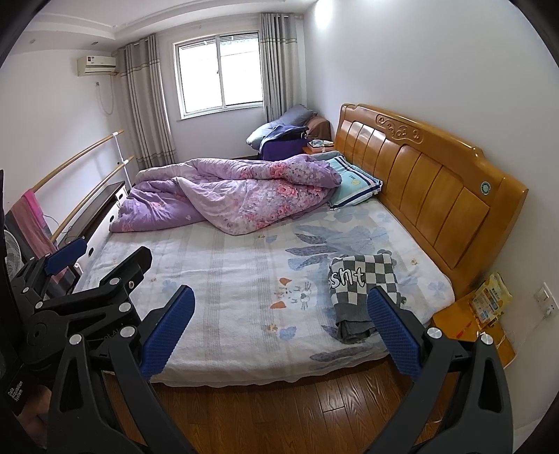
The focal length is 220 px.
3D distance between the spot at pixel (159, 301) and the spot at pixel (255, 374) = 502 mm
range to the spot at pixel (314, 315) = 749 mm
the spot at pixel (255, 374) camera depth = 639 mm
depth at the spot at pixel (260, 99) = 2893 mm
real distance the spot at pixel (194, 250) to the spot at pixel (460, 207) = 1289 mm
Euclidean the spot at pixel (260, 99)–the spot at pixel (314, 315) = 3181 mm
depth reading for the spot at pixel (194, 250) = 1055 mm
